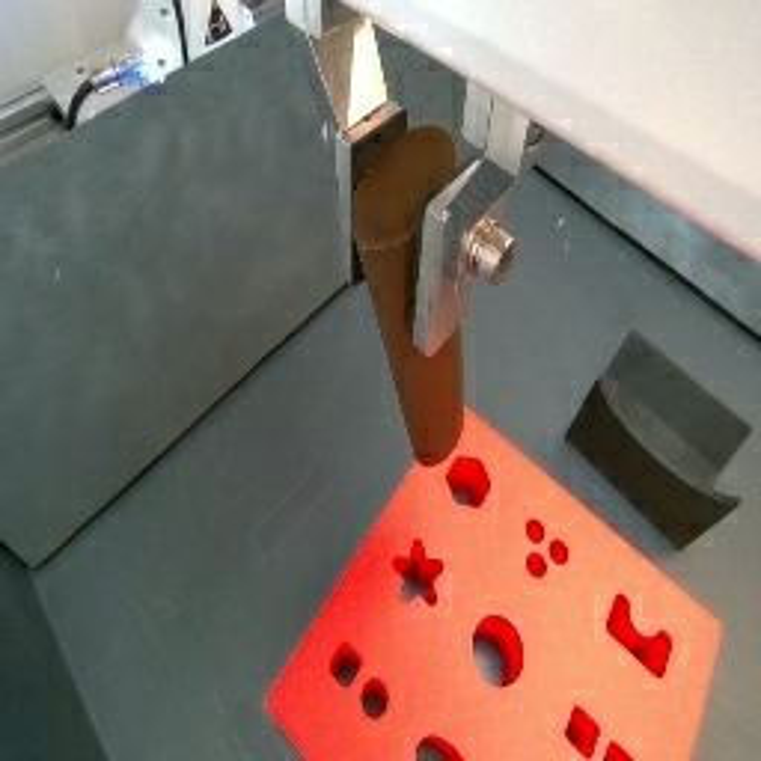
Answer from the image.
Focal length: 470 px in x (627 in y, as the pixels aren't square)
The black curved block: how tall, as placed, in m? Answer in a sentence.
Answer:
As it sits, the black curved block is 0.064m tall.
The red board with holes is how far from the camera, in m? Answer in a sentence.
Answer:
Looking through the camera, the red board with holes is about 0.324m away.
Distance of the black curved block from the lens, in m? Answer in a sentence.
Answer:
Along the camera's viewing axis, the black curved block is 0.437m out.
